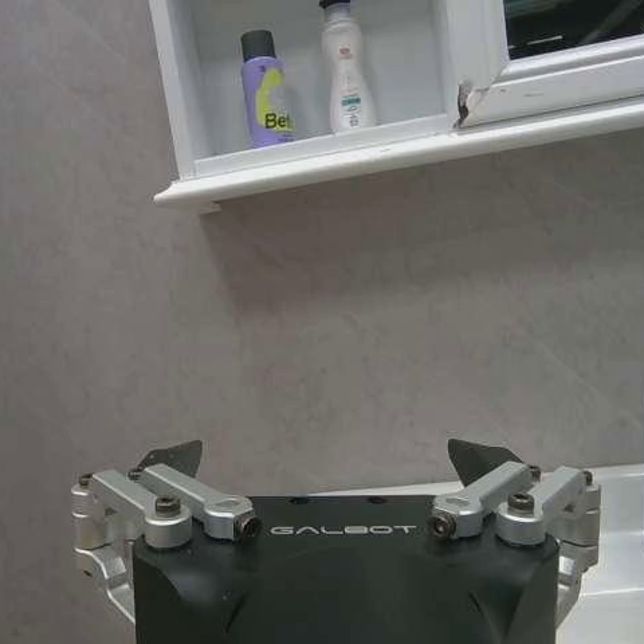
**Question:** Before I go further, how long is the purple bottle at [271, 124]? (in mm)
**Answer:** Roughly 117 mm at its longest.

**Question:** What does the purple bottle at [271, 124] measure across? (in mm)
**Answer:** Approximately 40 mm.

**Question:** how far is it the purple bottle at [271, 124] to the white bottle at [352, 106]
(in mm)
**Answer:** 85 mm

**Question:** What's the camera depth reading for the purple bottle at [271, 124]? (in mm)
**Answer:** It's about 535 mm away.

